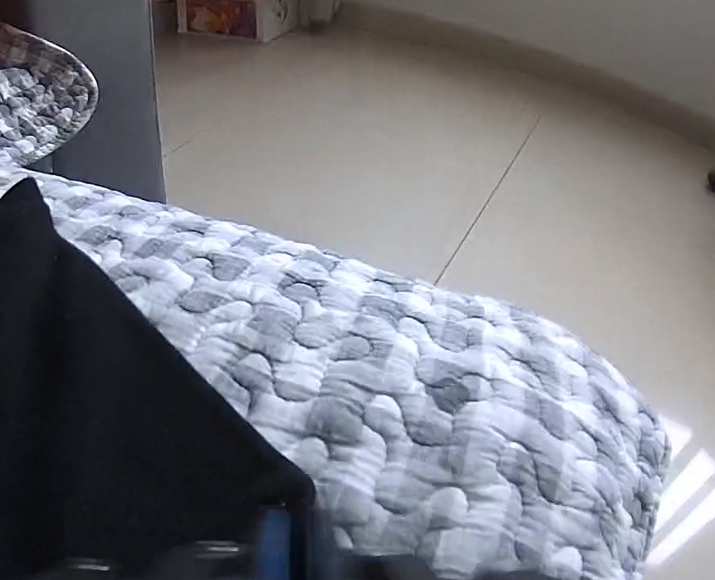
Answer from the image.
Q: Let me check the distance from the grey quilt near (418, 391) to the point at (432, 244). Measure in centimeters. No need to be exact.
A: 86 centimeters
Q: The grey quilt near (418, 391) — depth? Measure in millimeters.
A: 200 millimeters
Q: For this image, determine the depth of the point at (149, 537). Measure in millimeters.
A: 125 millimeters
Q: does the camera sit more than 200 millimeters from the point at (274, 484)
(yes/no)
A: no
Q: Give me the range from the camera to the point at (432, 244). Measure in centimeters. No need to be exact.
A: 105 centimeters
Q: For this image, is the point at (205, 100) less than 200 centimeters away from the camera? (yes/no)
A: yes
